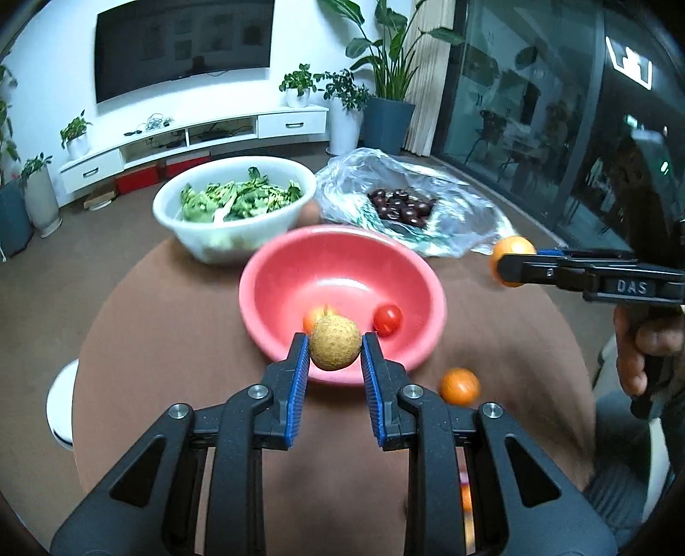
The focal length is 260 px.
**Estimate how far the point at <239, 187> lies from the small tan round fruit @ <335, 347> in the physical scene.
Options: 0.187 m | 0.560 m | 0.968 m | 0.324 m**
0.324 m

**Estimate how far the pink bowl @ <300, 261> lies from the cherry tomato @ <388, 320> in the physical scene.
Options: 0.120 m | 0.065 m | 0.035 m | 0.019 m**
0.120 m

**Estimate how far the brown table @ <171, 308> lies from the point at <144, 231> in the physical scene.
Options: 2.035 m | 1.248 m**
1.248 m

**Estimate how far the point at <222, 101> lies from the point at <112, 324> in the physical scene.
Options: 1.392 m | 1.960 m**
1.960 m

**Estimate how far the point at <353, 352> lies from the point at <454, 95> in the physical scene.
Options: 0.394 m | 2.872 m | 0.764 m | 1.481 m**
2.872 m

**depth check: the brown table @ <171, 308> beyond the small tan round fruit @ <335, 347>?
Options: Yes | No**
Yes

